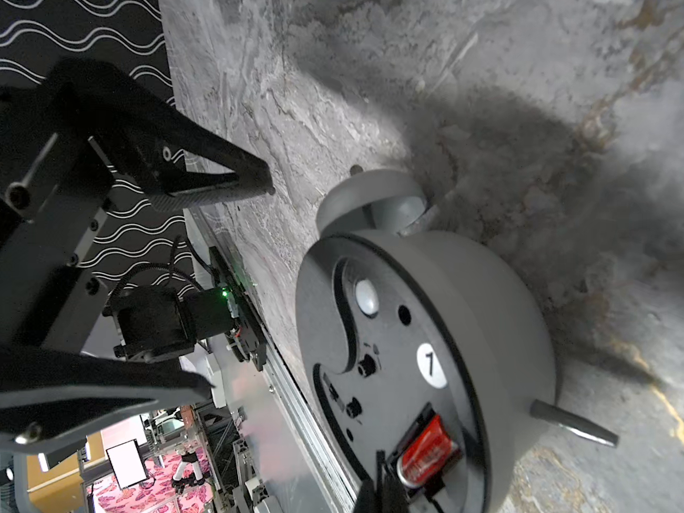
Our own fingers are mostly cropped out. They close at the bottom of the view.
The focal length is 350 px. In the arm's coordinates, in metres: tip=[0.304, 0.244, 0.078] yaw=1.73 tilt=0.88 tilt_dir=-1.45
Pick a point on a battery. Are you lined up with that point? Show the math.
Battery: at (426, 449)
Going straight down, the gripper lands at: (450, 452)
Offset right in the image: about -0.009 m
Offset up in the image: about -0.007 m
Image right, in the arm's axes = (cos(yaw), sin(yaw)) = (cos(1.73), sin(1.73)) = (-0.159, 0.987)
Image up, in the arm's axes = (-sin(yaw), cos(yaw)) = (-0.987, -0.159)
Move = offset right * image right + offset up * image up = -0.009 * (-0.159, 0.987) + (-0.007) * (-0.987, -0.159) = (0.008, -0.008) m
New position = tip + move = (0.304, 0.244) + (0.008, -0.008) = (0.312, 0.236) m
Distance to move = sqrt(0.008^2 + (-0.008)^2) = 0.011 m
Lined up (within 0.02 m)? 0.011 < 0.02, so yes
